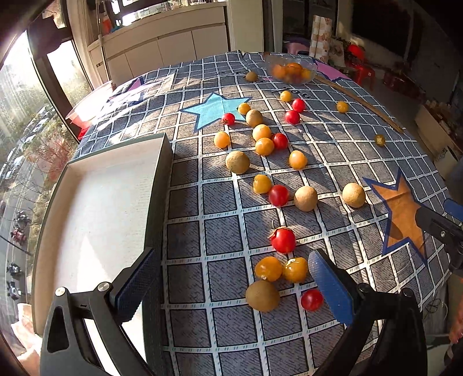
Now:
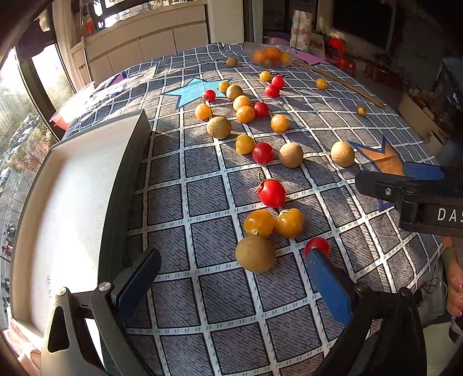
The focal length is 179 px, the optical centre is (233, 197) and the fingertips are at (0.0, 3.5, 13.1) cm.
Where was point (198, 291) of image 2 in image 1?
[211, 320]
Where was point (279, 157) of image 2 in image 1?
[294, 199]
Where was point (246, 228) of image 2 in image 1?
[257, 272]
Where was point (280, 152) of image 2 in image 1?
[295, 196]
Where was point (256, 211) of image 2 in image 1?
[267, 256]
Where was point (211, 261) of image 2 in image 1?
[223, 297]
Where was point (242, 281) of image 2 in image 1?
[248, 315]
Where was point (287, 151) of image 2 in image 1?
[302, 195]
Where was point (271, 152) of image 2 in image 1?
[286, 196]
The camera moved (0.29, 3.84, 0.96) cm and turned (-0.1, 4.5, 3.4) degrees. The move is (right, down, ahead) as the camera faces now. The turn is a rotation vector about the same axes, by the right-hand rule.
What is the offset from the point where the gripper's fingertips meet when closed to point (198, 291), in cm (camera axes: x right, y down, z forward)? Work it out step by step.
Same point in image 1: (211, 320)
Lens distortion: too large to triangulate
Depth: about 11.4 cm
Right of the camera: about -2.5 cm
Down from the camera: about 6.7 cm
Offset = (right, down, depth) - fingertips = (-2.5, 6.7, 11.4) - (0.0, 3.5, 13.1) = (-2.5, 3.2, -1.7) cm
Is that point where the fingertips would close? no
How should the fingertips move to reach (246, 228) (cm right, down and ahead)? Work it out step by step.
Same point in image 1: (257, 272)
Lens distortion: too large to triangulate
Depth: about 12.8 cm
Right of the camera = (x - centre x) * depth / focal length = (246 - 233) * 12.8 / 179 = 0.9 cm
Down from the camera = (y - centre y) * depth / focal length = (228 - 197) * 12.8 / 179 = 2.2 cm
Offset = (right, down, depth) - fingertips = (0.9, 2.2, 12.8) - (0.0, 3.5, 13.1) = (0.9, -1.3, -0.3) cm
Is that point where the fingertips would close? maybe
